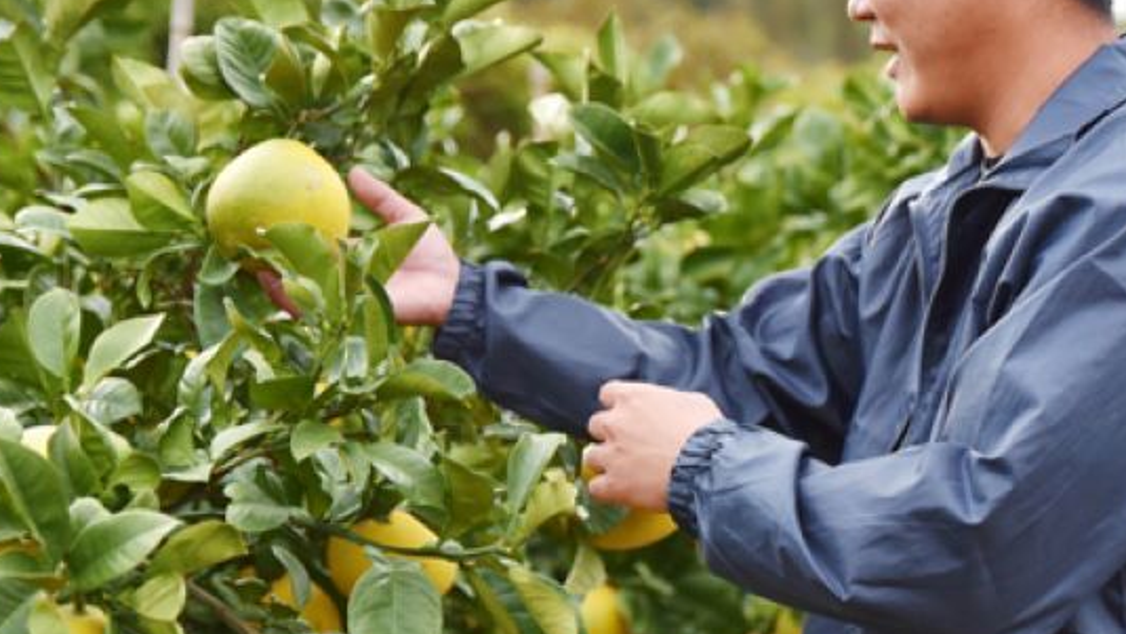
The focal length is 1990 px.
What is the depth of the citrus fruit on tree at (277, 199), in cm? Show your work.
Edge pixels: (203, 201), (352, 201)
Physical span ≈ 11.3 cm
Apparent span = 352 − 203 = 149 px
Distance = focal length × physical span / apparent span = 1990 × 11.3 / 149 = 150.9 cm
